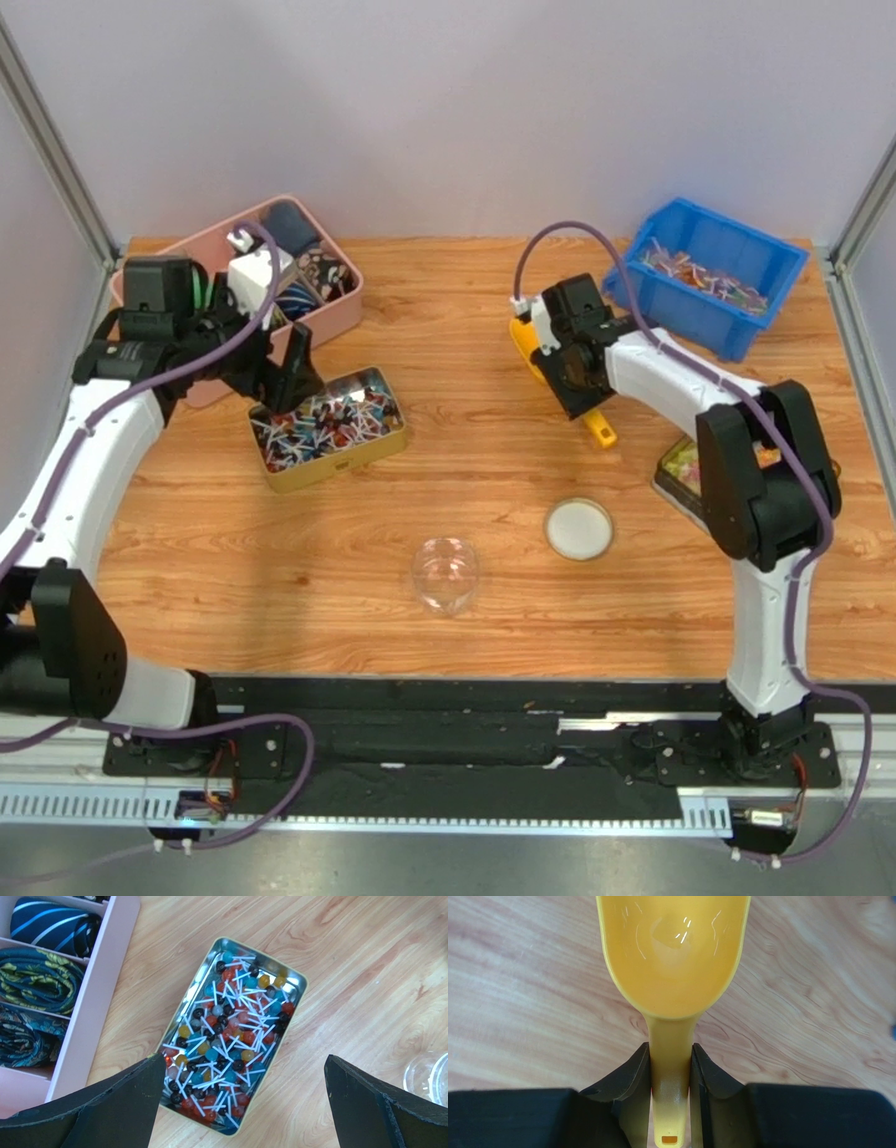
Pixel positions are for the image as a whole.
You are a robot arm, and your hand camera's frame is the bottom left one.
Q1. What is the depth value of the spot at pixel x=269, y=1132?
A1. 34 cm

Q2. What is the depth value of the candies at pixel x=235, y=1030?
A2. 34 cm

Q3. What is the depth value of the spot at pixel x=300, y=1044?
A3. 35 cm

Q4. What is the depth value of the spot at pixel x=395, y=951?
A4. 36 cm

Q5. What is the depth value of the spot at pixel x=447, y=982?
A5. 36 cm

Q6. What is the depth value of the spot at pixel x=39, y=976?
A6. 31 cm

